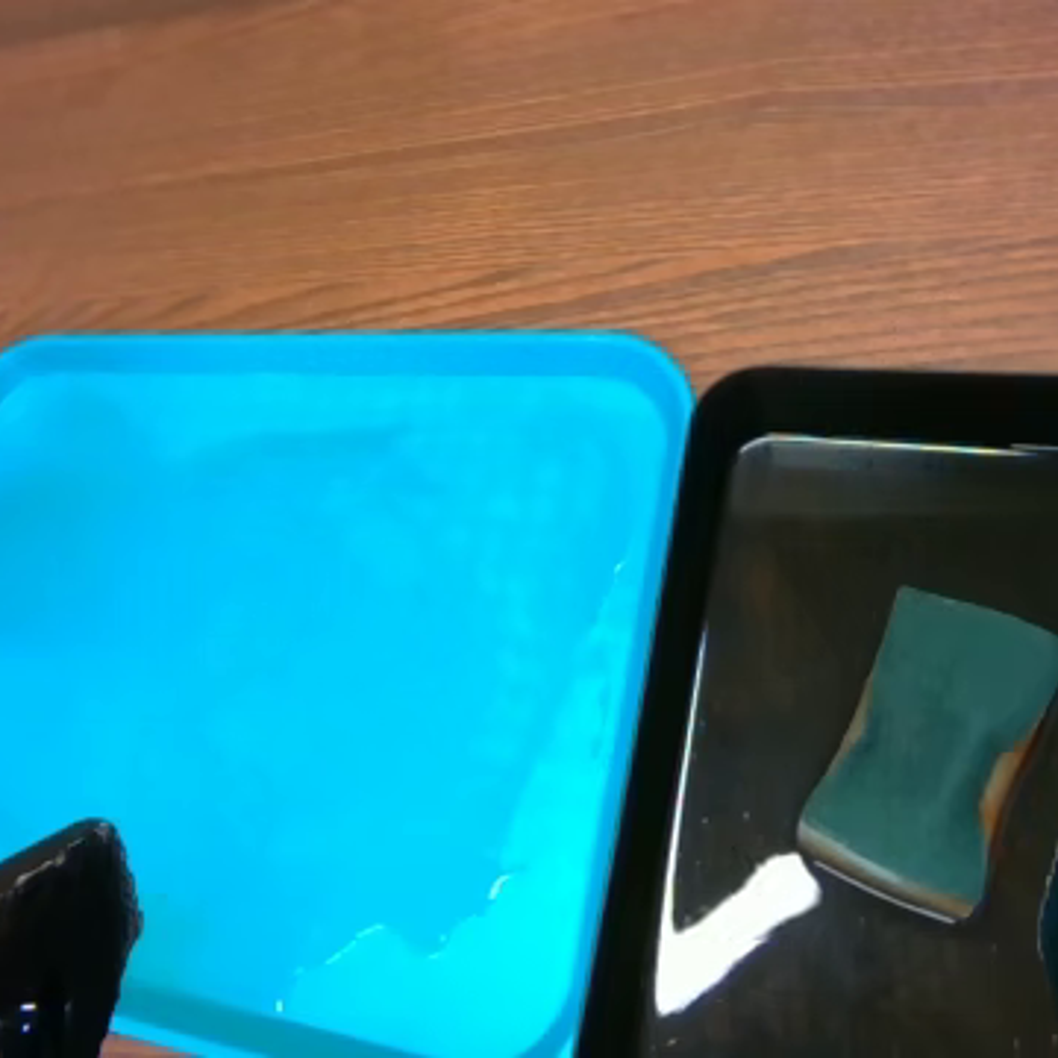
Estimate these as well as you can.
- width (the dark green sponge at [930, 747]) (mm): 49
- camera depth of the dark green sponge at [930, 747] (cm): 29.3
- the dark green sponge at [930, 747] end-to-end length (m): 0.096
